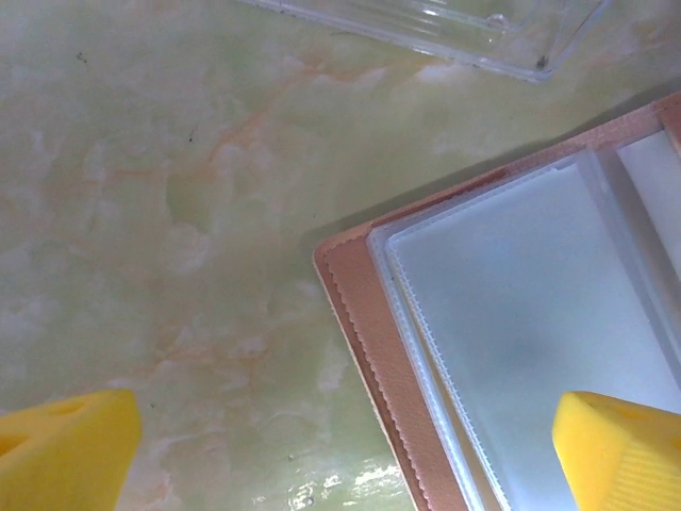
nearest pick (the surface at 571,462, the surface at 90,316): The surface at 571,462.
deeper object, the surface at 85,423 vs the surface at 242,32: The surface at 242,32.
est. distance the surface at 85,423 to the surface at 64,184: 8 centimetres.
real distance the surface at 242,32 to the surface at 90,316: 10 centimetres.
